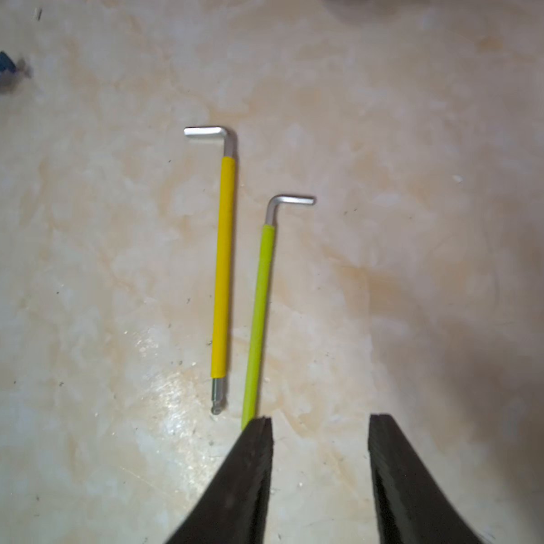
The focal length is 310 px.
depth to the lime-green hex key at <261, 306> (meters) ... 0.198
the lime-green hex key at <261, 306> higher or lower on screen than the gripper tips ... higher
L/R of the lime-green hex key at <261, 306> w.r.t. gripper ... left
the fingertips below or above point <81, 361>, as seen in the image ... below
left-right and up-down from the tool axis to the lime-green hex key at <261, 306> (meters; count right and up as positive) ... [-0.036, -0.021]
